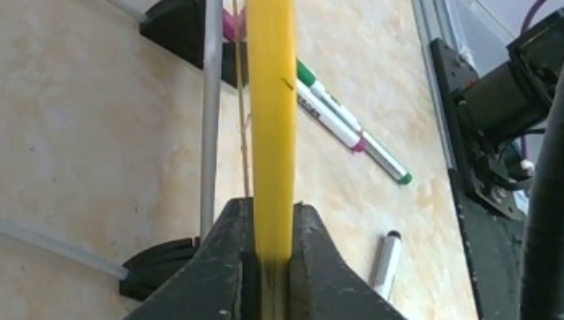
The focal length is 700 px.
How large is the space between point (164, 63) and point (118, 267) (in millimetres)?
131

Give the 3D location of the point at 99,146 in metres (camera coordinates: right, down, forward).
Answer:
(-0.080, -0.006, 0.303)

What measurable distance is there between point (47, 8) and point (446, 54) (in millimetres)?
451

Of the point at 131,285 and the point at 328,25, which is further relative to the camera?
the point at 328,25

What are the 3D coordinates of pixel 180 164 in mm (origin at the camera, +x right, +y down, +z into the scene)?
(-49, 2, 335)

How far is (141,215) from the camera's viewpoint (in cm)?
30.1

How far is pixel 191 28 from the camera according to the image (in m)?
0.371

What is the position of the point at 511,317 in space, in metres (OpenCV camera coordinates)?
(0.164, 0.113, 0.507)

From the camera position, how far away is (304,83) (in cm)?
45.0

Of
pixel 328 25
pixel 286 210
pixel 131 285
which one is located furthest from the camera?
pixel 328 25

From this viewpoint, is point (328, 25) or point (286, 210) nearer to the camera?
point (286, 210)

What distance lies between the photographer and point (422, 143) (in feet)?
1.829

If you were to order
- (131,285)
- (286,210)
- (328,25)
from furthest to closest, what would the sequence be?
1. (328,25)
2. (131,285)
3. (286,210)

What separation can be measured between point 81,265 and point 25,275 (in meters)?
0.024

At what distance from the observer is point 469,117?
615 millimetres

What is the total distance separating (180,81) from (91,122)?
2.85 inches

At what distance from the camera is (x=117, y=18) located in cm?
35.7

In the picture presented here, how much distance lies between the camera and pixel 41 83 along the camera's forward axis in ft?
0.974

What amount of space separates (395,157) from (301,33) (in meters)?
0.111

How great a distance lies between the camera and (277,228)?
106 mm

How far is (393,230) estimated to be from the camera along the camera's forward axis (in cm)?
43.7

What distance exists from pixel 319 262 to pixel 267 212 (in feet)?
0.044
